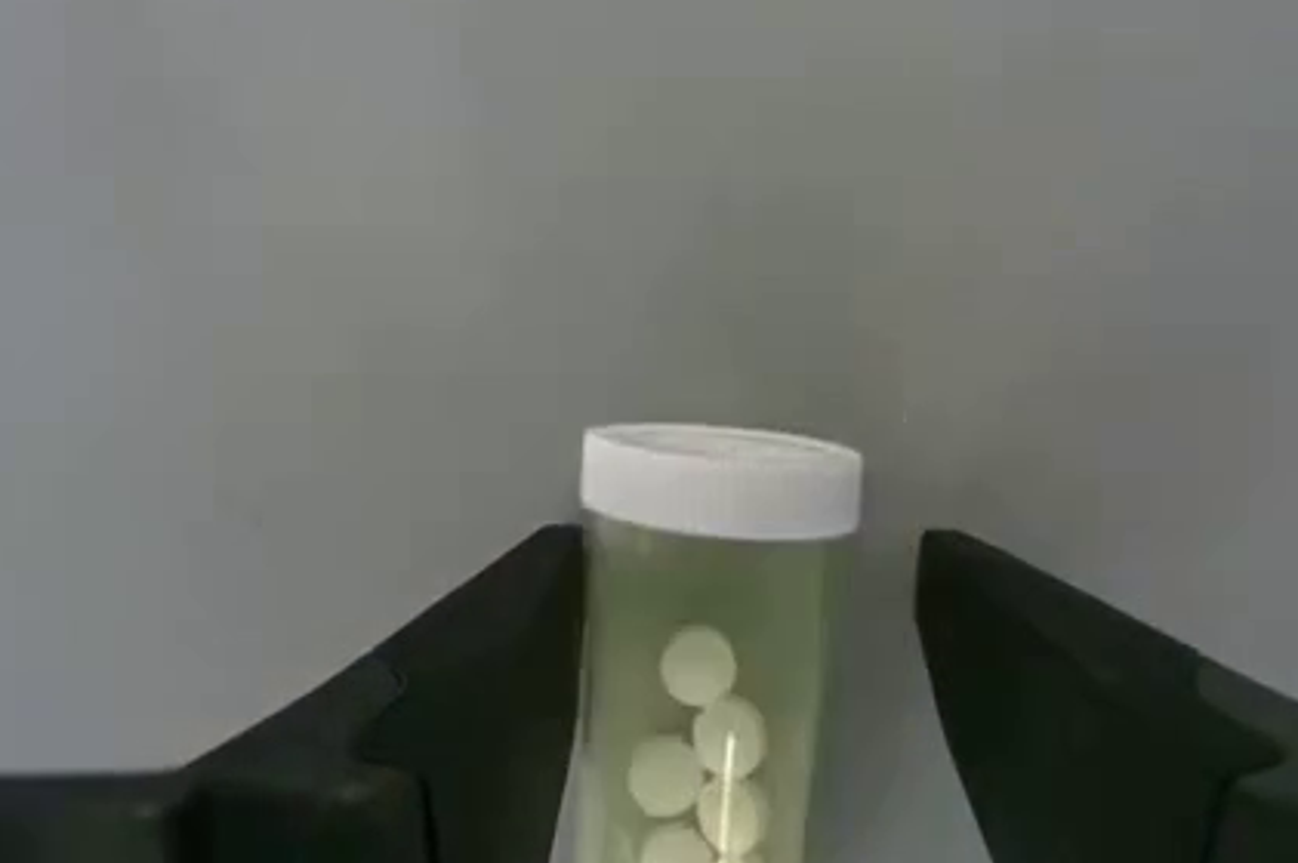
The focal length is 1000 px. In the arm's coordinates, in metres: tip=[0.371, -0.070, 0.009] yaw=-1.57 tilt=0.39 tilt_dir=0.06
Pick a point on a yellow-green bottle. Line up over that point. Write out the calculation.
Yellow-green bottle: at (710, 664)
Going straight down, the gripper lands at: (757, 570)
Gap right in the picture ≈ -0.005 m
Gap up in the picture ≈ -0.008 m
Picture right, in the arm's axes = (cos(yaw), sin(yaw)) = (cos(-1.57), sin(-1.57)) = (0.001, -1.000)
Picture up, in the arm's axes = (-sin(yaw), cos(yaw)) = (1.000, 0.001)
Move = gap right × picture right + gap up × picture up = -0.005 × (0.001, -1.000) + (-0.008) × (1.000, 0.001) = (-0.008, 0.005) m
New position = tip + move = (0.371, -0.070) + (-0.008, 0.005) = (0.363, -0.065) m
Distance to move = √((-0.008)² + 0.005²) = 0.009 m
Lined up before the move (within 0.02 m)? 0.009 < 0.02, so yes
